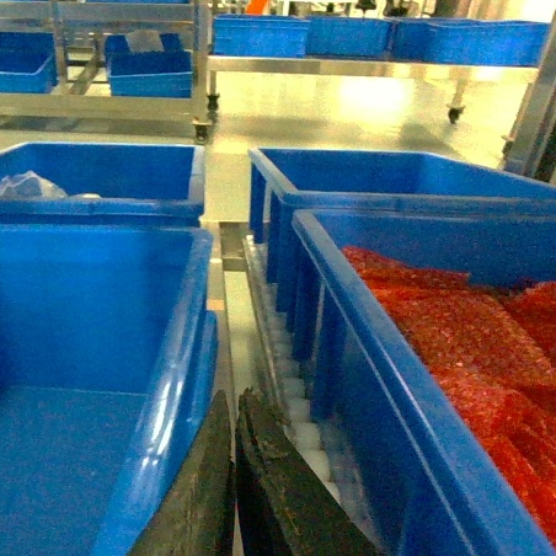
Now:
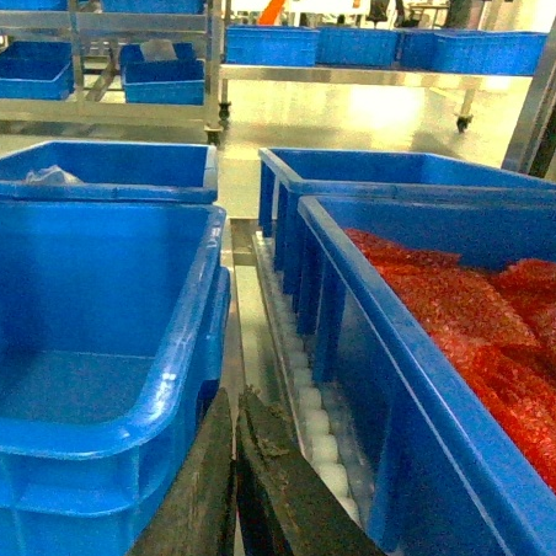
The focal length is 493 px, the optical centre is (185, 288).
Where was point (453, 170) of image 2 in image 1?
[456, 175]
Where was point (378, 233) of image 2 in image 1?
[379, 249]
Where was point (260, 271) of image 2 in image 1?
[251, 279]
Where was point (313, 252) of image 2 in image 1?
[309, 269]
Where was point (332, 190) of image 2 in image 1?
[329, 202]
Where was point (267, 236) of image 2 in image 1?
[258, 242]
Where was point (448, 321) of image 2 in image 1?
[461, 356]
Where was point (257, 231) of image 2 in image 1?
[248, 236]
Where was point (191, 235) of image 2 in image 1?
[175, 262]
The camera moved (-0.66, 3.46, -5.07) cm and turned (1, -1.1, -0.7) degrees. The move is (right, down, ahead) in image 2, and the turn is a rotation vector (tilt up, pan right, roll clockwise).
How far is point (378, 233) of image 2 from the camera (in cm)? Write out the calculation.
Same point in image 1: (379, 249)
Lens distortion: small
Corrected for the turn = (379, 249) rotated by (-1, 1.1, 0.7) degrees = (390, 260)
Parallax in y = 260 - 233 = 27 px
Pixels from centre = 260 - 288 = -28 px
Depth = (focal length × move down - pixels from centre × move ahead) / parallax = (493 × 3.46 - (-28) × (-5.07)) / 27 = (1705.78 - 141.96) / 27 = 1563.82 / 27 = 57.9 cm
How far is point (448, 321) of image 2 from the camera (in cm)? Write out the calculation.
Same point in image 1: (461, 356)
Lens distortion: small
Corrected for the turn = (461, 356) rotated by (-1, 1.1, 0.7) degrees = (473, 369)
Parallax in y = 369 - 321 = 48 px
Pixels from centre = 369 - 288 = 81 px
Depth = (focal length × move down - pixels from centre × move ahead) / parallax = (493 × 3.46 - 81 × (-5.07)) / 48 = (1705.78 - (-410.67)) / 48 = 2116.45 / 48 = 44.1 cm
